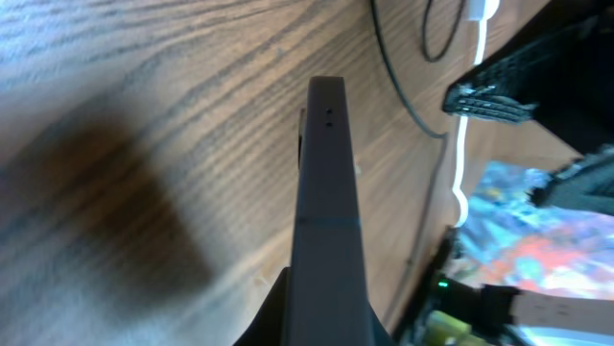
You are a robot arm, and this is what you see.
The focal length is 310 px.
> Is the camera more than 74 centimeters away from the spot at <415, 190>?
no
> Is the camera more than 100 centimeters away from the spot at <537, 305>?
no
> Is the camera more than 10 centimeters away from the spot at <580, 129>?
yes
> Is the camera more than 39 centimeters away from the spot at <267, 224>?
no
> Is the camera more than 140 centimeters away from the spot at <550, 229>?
no
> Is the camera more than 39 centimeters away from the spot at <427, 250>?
yes
